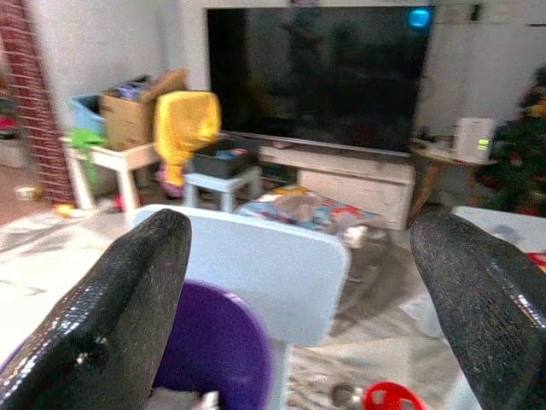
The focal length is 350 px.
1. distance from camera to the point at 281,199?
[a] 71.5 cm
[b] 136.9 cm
b
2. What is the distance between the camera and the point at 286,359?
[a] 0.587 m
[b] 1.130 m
a
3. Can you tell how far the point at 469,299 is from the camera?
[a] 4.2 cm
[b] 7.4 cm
b
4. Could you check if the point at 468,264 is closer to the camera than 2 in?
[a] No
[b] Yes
a
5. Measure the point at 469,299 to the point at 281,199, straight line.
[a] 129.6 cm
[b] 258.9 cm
a
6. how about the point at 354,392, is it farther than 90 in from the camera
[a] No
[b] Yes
a
